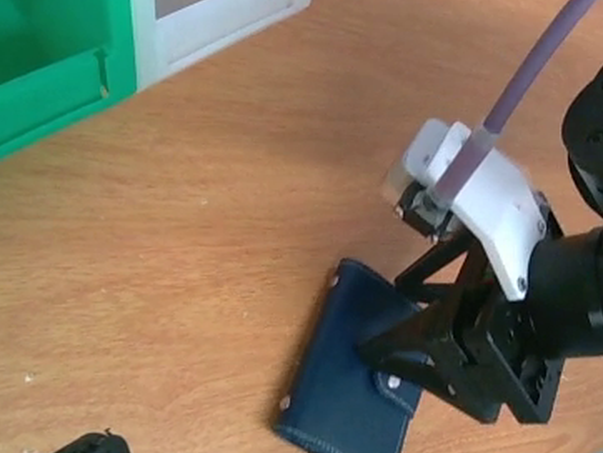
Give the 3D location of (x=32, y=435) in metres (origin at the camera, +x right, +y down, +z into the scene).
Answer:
(-0.108, 0.085, 0.275)

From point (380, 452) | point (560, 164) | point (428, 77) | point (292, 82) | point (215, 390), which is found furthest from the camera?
point (560, 164)

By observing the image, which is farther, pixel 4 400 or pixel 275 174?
pixel 275 174

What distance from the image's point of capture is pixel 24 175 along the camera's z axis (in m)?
0.29

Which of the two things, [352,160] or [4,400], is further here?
[352,160]

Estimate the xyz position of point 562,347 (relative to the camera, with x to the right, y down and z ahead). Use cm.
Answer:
(11.4, 5.3, 27.4)

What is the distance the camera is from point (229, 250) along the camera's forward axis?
0.34 metres

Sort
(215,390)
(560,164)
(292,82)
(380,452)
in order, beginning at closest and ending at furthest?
1. (215,390)
2. (380,452)
3. (292,82)
4. (560,164)

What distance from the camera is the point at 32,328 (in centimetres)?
28.2

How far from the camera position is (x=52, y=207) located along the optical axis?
29.6 cm

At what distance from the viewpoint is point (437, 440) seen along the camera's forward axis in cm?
40.0

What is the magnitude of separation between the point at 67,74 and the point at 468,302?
19.0cm

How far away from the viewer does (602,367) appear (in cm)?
52.4

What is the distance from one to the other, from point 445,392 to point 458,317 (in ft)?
0.19

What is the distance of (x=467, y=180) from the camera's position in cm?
26.4

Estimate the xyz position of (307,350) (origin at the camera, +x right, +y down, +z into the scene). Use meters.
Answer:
(0.004, 0.066, 0.347)

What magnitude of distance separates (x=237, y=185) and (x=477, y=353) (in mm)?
155

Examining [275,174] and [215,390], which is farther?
[275,174]

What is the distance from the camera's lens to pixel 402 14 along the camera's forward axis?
0.45m

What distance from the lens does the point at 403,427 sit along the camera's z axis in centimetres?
35.9

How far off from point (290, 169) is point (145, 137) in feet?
0.27

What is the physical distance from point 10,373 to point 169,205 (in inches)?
3.99

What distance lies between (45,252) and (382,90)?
0.765 ft
